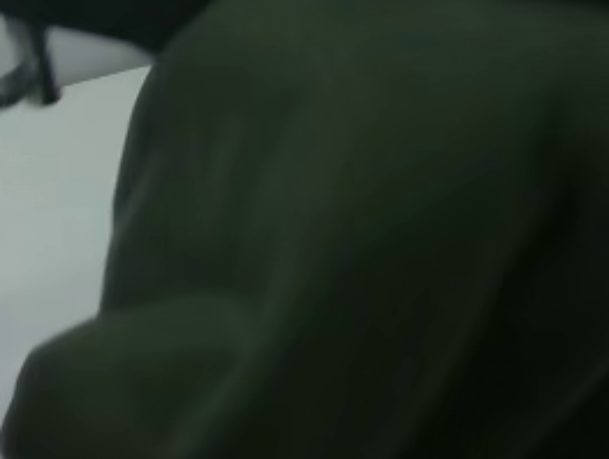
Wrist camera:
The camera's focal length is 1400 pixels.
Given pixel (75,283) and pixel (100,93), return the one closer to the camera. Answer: Pixel (75,283), by the look of it.
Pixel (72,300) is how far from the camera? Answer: About 56.8 centimetres from the camera.
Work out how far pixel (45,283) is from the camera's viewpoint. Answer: Around 58.5 centimetres.
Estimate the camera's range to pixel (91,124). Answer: Approximately 78.6 centimetres.
